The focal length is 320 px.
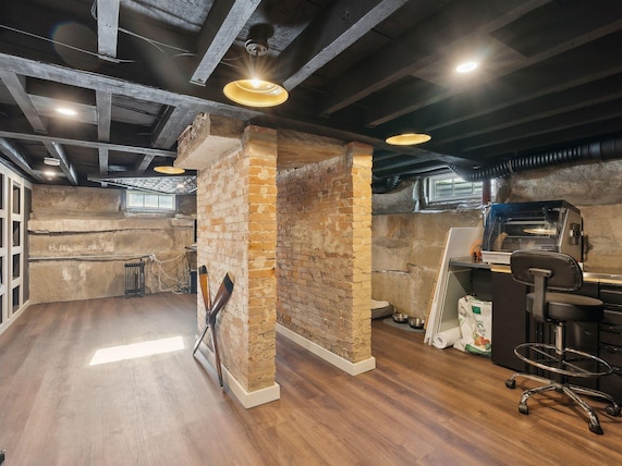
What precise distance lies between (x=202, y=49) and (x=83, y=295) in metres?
6.65

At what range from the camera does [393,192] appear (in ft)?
18.7

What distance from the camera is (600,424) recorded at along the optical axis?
7.69 ft

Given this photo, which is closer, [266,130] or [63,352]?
[266,130]

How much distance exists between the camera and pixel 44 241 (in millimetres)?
6178

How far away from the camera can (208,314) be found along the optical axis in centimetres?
313

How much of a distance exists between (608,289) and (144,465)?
365 cm

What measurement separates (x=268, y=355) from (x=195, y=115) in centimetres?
210

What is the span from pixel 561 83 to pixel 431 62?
107 centimetres

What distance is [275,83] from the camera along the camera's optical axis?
202 cm

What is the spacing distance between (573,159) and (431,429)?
307 centimetres

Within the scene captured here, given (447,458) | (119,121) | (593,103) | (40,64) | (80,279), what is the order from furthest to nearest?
1. (80,279)
2. (119,121)
3. (593,103)
4. (447,458)
5. (40,64)

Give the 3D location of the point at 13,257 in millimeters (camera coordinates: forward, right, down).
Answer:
(5304, -5089, 420)

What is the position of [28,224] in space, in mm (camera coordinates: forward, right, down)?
(6002, -5456, -157)

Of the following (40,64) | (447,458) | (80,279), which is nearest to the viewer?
(40,64)

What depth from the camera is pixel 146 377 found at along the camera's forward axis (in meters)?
3.02

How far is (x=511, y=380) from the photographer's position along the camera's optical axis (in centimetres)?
286

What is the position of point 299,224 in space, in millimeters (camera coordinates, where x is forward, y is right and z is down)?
(3835, -148, -98)

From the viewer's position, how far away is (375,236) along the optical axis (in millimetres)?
5649

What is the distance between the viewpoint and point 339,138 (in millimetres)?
3098

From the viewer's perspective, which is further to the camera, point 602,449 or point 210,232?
point 210,232

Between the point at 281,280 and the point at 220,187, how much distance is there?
165cm
